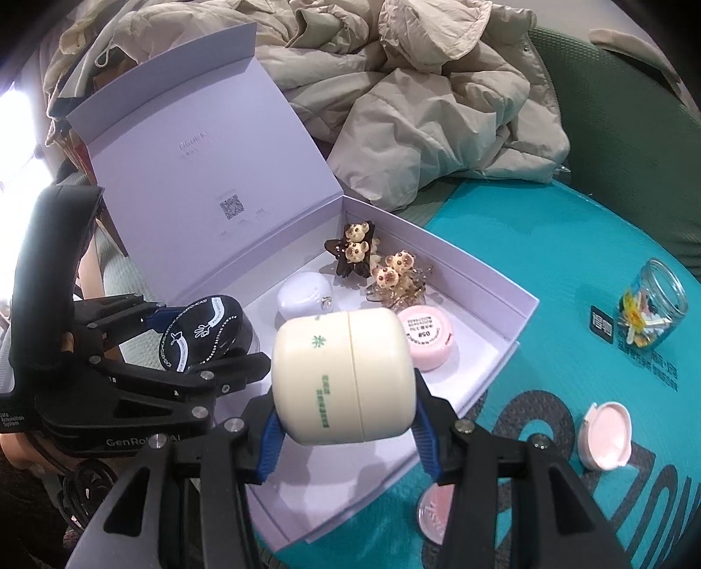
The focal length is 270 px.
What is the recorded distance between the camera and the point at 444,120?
263mm

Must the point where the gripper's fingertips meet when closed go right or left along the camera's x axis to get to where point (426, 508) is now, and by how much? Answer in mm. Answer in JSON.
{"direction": "right", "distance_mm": 49}

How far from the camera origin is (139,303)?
0.15 meters

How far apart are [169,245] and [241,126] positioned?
138mm

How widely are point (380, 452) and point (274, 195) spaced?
0.24 m

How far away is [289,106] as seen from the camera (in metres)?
0.23

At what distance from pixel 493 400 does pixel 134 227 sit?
0.34 m

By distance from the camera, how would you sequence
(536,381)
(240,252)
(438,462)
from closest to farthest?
(438,462) → (536,381) → (240,252)

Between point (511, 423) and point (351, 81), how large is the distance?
41.7 cm

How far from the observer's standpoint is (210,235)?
22.1cm

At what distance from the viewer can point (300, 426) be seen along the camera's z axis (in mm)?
77

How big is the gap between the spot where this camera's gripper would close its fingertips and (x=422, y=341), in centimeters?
7.7

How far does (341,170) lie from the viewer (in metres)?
0.31

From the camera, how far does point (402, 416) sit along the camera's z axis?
0.08 meters

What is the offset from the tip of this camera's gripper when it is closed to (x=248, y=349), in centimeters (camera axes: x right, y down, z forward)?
(-6.2, -0.7, 2.7)

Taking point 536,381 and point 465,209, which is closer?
point 536,381

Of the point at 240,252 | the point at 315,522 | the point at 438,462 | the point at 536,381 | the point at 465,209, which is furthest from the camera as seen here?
the point at 465,209

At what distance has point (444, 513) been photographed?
126mm

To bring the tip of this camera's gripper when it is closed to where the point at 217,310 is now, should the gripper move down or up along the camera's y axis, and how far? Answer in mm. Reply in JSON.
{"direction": "up", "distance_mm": 31}

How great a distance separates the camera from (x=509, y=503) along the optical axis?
0.13 meters

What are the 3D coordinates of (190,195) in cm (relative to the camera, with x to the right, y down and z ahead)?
(-14.7, -10.0, 20.7)

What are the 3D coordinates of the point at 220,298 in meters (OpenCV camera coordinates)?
(-0.084, -0.002, 0.165)

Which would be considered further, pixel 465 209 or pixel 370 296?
pixel 465 209

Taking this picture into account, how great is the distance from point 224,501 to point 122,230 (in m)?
0.26

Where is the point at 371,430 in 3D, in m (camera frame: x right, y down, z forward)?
(0.007, 0.040, 0.079)

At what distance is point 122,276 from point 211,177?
331 millimetres
